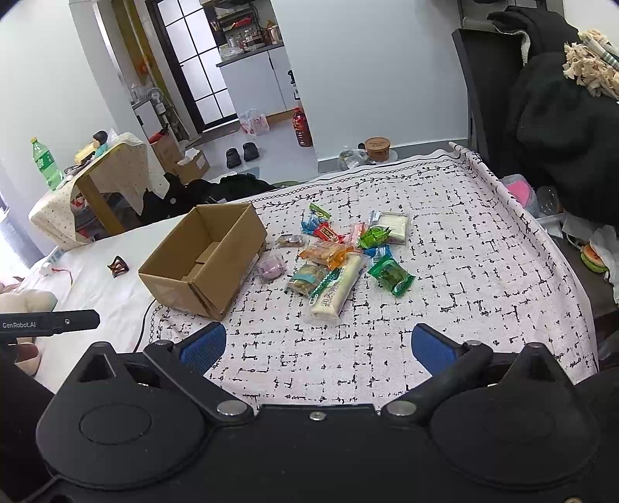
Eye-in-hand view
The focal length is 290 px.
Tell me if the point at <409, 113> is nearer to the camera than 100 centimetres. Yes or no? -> no
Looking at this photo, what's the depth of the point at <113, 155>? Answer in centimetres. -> 110.7 centimetres.
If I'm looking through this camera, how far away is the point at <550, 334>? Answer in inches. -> Around 10.6 inches.
